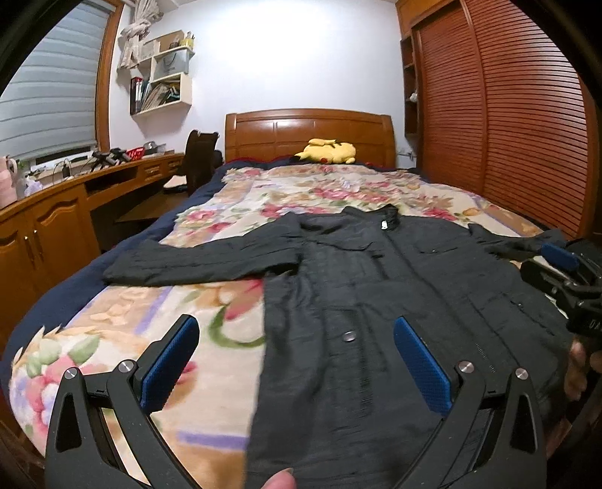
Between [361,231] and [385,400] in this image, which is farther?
[361,231]

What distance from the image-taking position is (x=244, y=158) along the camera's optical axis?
5.161ft

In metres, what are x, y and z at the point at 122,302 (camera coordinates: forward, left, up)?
(0.299, 0.282, -0.080)

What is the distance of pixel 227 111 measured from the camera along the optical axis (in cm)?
159.1

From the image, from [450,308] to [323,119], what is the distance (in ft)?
5.769

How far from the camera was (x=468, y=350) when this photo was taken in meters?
0.187

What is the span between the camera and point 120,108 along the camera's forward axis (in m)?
1.167

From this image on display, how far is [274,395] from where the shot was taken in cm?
17.4

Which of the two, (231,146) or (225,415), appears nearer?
(225,415)

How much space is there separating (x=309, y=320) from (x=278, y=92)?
1879 mm

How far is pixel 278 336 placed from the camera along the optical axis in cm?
24.4

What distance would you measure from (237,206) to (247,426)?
0.728 metres

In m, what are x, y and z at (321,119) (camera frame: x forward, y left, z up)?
(1.607, -0.204, 1.049)

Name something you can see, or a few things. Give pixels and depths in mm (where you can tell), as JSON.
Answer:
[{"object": "large black jacket", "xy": [376, 286], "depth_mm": 322}, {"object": "yellow plush toy", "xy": [327, 151], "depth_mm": 1512}, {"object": "wooden headboard", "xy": [309, 132], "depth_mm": 1629}, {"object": "chair", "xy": [199, 158], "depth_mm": 1155}, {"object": "bed", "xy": [301, 188]}, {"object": "slatted wardrobe", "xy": [508, 113]}]

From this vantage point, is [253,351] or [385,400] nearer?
[385,400]

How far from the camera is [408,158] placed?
178.8cm

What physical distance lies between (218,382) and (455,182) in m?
1.506

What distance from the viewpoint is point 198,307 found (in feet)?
0.997
